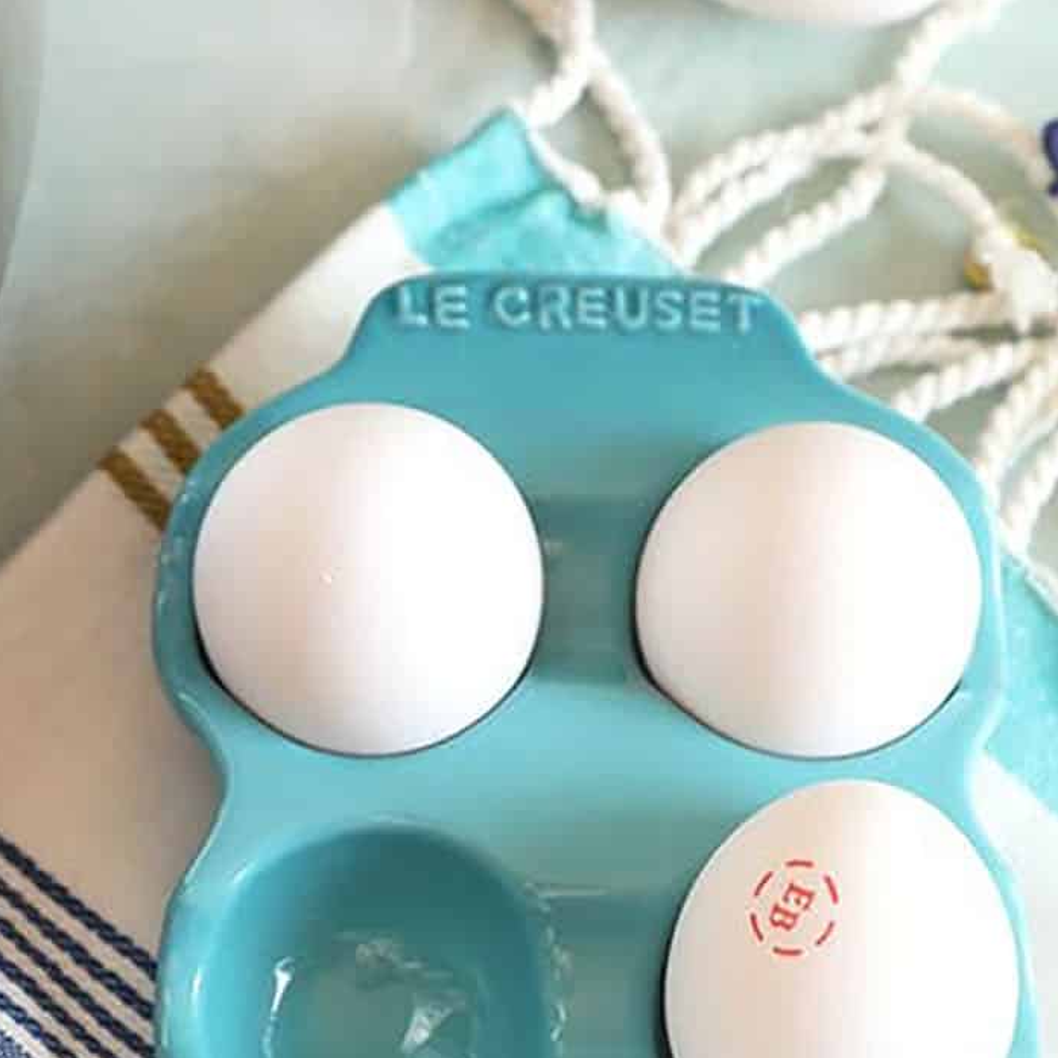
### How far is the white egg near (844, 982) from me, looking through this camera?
59.5 cm

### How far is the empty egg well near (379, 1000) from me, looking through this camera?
64.8 cm

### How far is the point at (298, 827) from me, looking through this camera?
63.2 cm

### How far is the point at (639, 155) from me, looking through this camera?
70.3 cm

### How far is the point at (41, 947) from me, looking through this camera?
64.5 cm

